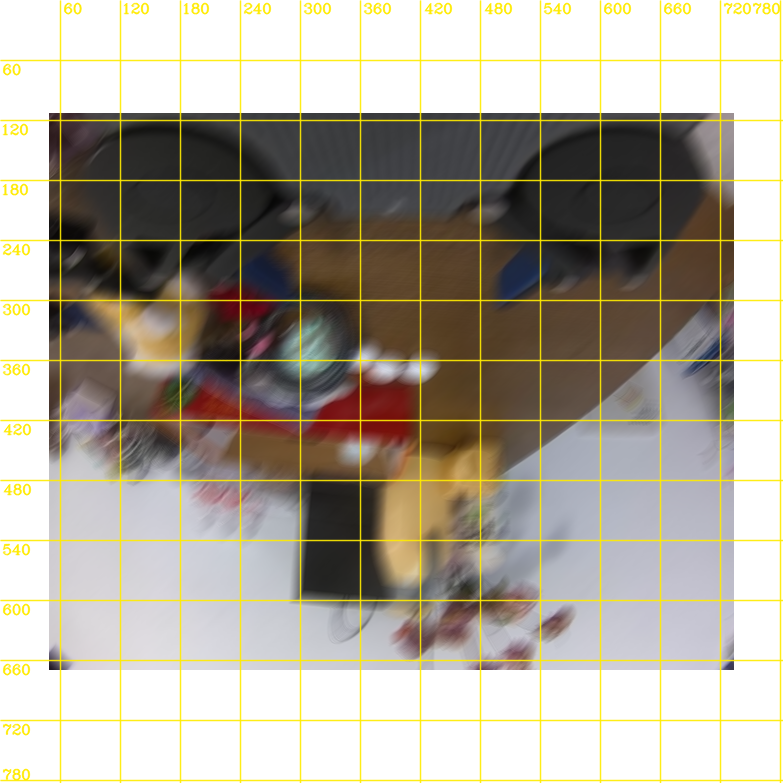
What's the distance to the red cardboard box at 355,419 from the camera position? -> 13.1 inches
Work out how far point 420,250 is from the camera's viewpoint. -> 7.9 inches
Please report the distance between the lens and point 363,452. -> 15.1 inches
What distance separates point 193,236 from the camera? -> 2.4 inches
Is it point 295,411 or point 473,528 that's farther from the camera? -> point 473,528
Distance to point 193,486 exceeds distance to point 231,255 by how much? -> 24.8 inches
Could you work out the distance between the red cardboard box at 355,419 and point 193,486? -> 26.1 inches
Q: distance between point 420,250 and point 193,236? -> 6.5 inches
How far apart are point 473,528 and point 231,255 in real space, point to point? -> 26.1 inches
